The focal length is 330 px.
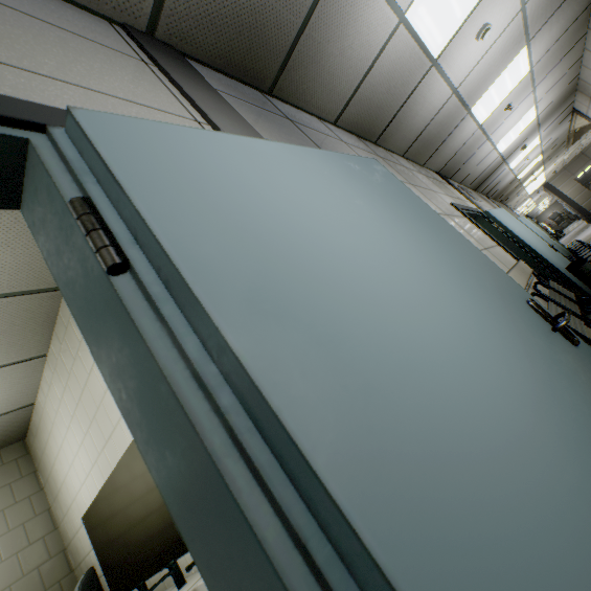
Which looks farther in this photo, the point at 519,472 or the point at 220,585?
the point at 519,472

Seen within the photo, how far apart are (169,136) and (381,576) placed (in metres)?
0.94

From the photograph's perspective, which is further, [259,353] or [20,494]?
[20,494]

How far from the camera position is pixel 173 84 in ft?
4.85

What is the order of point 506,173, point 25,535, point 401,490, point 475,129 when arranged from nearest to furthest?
point 401,490, point 25,535, point 475,129, point 506,173

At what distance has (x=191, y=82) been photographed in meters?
1.58

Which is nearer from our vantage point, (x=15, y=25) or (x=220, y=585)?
(x=220, y=585)

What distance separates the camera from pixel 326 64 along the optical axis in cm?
268

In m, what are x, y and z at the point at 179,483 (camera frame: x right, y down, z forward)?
(-0.19, 0.30, 0.54)

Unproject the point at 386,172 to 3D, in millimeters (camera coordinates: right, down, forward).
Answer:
(455, -622, 1682)

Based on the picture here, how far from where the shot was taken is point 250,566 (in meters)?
0.46

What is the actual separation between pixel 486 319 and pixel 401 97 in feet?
11.7

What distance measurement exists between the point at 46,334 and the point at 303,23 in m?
3.37

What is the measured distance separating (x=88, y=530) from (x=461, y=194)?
7.21 meters

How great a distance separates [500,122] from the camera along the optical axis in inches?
257

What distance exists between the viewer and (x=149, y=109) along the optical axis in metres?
1.16

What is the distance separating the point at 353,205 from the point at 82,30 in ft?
4.43

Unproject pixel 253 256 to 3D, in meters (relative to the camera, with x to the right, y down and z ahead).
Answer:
(-0.09, -0.08, 0.67)

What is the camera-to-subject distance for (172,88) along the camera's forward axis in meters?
1.45

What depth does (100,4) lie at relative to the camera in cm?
153

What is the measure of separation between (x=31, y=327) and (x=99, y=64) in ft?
8.46

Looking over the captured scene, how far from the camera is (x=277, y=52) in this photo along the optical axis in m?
2.32

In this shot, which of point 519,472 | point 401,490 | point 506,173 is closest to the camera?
point 401,490
